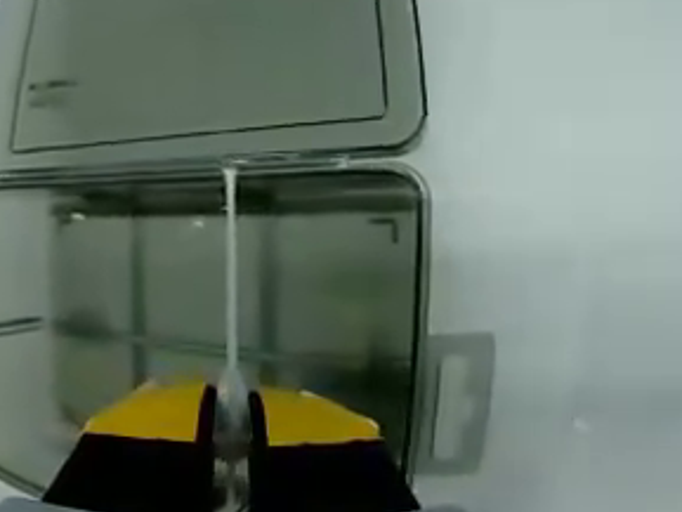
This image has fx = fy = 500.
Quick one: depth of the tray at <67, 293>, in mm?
I'd estimate 184 millimeters.
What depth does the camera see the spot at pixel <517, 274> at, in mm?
Close to 149 millimeters.
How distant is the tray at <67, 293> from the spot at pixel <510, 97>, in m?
About 0.182 meters.
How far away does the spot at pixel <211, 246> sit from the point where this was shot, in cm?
Somewhere near 16.8 centimeters.
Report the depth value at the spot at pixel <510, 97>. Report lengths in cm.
That's 14.5 centimeters.
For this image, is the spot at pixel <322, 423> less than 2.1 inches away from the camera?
no
